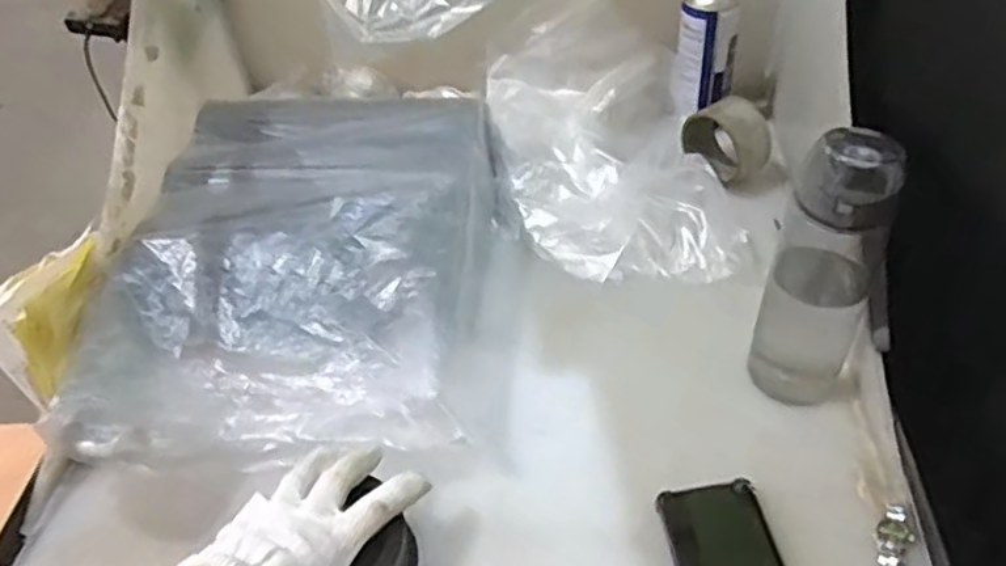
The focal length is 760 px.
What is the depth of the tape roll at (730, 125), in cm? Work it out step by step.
Edge pixels: (685, 153), (755, 105)
Actual span ≈ 9.0 cm
Span in the image = √((755 − 685)² + (153 − 105)²) = 85 px
Distance = focal length × actual span ÷ span in the image = 760 × 9.0 ÷ 85 = 80.5 cm
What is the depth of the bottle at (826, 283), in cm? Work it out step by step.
Edge pixels: (865, 129), (789, 403)
Actual span ≈ 21.2 cm
Span in the image = √((865 − 789)² + (403 − 129)²) = 284 px
Distance = focal length × actual span ÷ span in the image = 760 × 21.2 ÷ 284 = 56.7 cm
